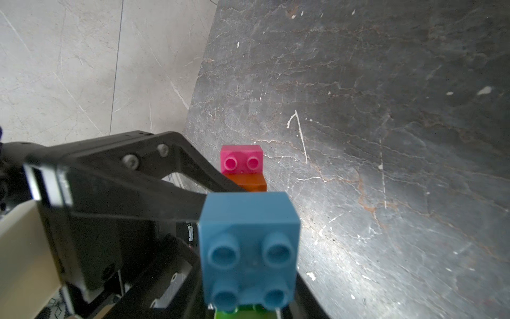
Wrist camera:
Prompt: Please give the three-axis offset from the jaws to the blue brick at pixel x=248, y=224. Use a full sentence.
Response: It's 0.1 centimeters to the right, 4.4 centimeters up and 1.9 centimeters back.

